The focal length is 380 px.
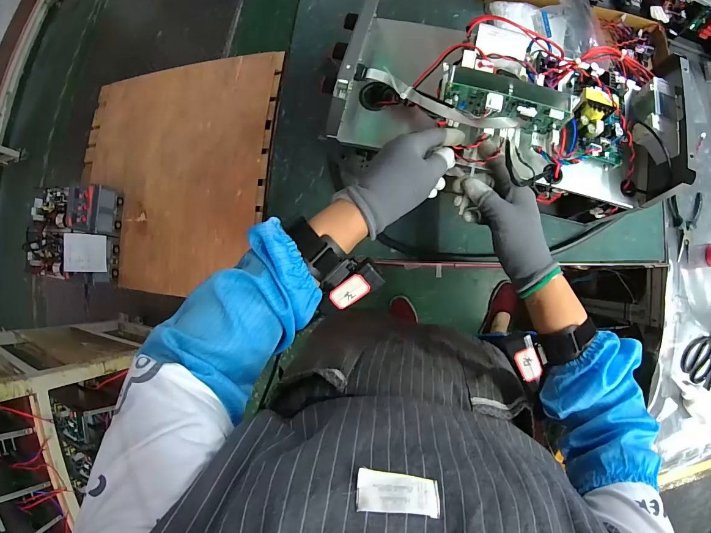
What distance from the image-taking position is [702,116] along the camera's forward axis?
50.1 centimetres

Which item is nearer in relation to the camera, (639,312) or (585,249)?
(585,249)

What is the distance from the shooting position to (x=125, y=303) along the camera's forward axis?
142.4 centimetres

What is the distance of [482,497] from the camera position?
201 millimetres

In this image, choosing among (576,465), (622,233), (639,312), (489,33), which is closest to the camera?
(576,465)

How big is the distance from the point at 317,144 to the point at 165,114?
1.071m

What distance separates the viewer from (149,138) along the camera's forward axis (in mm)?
1335

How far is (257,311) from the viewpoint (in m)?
0.312

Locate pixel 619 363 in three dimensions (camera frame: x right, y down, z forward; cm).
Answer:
(26.3, 10.7, 30.5)

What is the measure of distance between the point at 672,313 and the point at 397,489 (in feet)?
2.137

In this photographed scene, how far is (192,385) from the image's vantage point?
0.266m

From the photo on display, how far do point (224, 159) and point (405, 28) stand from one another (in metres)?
0.992

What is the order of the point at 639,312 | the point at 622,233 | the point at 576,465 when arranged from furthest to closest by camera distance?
the point at 639,312 → the point at 622,233 → the point at 576,465

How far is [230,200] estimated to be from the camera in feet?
4.204

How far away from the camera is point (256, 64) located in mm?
1270

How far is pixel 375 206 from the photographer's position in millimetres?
337

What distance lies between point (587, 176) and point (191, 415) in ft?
1.629

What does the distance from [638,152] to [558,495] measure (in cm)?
44.6

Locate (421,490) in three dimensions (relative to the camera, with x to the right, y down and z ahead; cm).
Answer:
(3.7, 14.4, 20.7)

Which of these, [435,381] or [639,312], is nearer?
[435,381]

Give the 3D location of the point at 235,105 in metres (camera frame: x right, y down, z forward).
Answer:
(-0.477, -0.597, 1.290)

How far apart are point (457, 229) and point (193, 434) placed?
0.505 m
